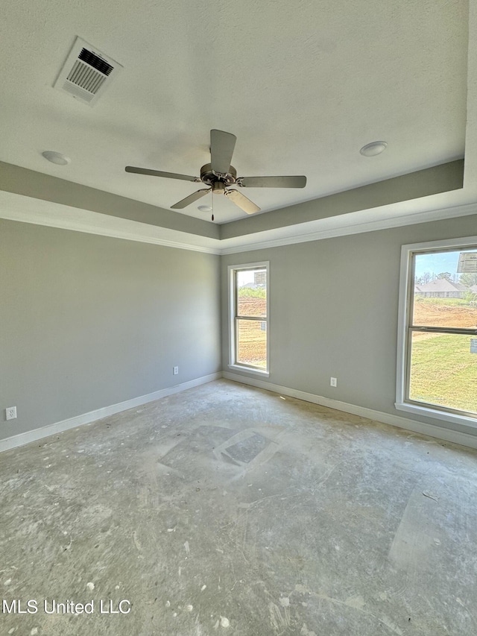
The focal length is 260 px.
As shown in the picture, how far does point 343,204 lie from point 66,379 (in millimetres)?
3725

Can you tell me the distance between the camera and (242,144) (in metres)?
1.96

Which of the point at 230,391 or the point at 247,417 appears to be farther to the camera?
the point at 230,391

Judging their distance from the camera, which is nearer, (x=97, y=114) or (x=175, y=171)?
(x=97, y=114)

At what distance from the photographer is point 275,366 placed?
419cm

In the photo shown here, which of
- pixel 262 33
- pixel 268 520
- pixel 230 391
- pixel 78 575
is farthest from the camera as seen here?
pixel 230 391

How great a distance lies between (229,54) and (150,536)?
275 cm

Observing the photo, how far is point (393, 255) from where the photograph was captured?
2990 millimetres

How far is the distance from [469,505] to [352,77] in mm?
2931

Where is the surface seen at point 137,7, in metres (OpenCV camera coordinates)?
(-0.41, -1.25, 1.04)

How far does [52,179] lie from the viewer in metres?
2.41

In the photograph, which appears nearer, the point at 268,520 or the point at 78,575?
the point at 78,575

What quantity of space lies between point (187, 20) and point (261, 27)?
32 centimetres

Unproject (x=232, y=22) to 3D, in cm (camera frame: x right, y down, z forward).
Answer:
(-3, -126, 110)

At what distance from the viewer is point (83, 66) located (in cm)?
130

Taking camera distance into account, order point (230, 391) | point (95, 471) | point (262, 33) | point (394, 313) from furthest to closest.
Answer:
point (230, 391) → point (394, 313) → point (95, 471) → point (262, 33)

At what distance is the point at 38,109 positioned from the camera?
1.58 meters

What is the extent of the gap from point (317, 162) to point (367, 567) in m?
2.87

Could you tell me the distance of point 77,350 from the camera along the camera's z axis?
123 inches

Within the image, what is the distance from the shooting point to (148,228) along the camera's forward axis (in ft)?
11.0

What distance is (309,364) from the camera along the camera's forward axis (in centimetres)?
378

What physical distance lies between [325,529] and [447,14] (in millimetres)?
2751

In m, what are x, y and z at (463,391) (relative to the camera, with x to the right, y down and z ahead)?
(2.37, 0.77, 2.73)
